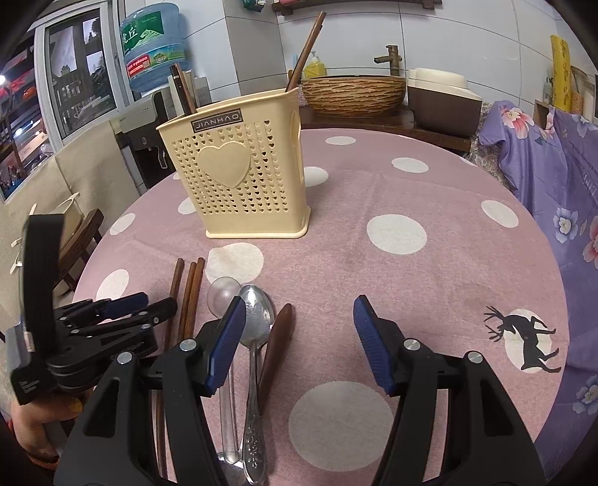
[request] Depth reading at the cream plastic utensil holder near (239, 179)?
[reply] 8.6 inches
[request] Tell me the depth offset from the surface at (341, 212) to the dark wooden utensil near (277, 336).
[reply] -4.8 inches
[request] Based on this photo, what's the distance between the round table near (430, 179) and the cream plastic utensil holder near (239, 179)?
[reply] 11.7 inches
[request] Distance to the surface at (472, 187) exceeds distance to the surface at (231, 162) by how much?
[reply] 3.6 inches
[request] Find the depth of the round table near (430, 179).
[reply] 12.8 inches
